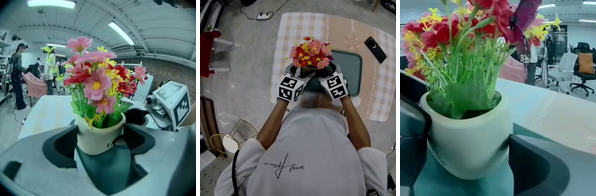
Camera-to-point at (543, 92) range in mm?
368
Need the camera-distance difference: the point at (528, 78) minus the point at (531, 124). Measure in mm.
1557
From the camera's point of view, which is nearer: the point at (546, 111) or the point at (544, 92)?
point at (546, 111)
From this vantage point, how far off is the point at (402, 21) in mm?
3503
